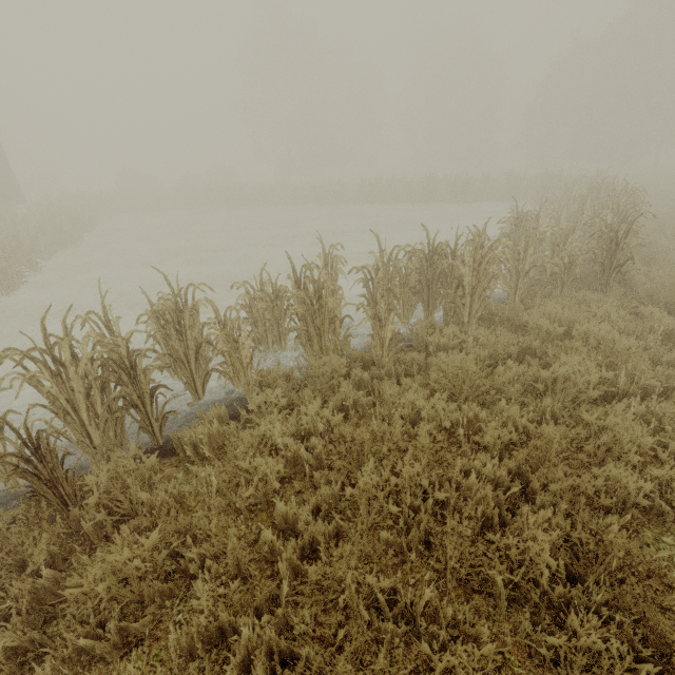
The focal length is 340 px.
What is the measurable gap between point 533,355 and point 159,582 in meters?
5.76

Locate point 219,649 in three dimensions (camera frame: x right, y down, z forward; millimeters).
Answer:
(-876, 2321, 2514)

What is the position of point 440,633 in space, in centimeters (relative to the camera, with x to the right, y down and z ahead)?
(70, 202, 230)

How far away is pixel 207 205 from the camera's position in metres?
30.0

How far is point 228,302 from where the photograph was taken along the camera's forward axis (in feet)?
33.1

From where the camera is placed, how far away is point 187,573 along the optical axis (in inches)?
115

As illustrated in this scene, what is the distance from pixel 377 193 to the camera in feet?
87.7

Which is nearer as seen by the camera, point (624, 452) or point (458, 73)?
point (624, 452)

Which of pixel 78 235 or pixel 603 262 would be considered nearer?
pixel 603 262

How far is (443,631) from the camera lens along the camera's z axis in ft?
7.21

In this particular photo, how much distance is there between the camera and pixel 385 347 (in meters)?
5.27

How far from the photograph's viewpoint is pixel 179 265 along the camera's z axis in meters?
14.4

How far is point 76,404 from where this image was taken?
3.89 meters

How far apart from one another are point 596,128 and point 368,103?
28542 millimetres

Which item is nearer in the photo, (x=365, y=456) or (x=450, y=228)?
(x=365, y=456)

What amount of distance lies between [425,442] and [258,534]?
6.07 feet

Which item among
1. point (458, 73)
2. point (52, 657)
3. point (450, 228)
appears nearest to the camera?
point (52, 657)

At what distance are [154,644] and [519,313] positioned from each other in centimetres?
641

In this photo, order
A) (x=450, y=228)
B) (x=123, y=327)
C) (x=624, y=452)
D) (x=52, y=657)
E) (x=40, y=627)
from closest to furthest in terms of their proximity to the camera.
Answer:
(x=52, y=657) < (x=40, y=627) < (x=624, y=452) < (x=123, y=327) < (x=450, y=228)

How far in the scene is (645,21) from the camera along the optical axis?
28062mm
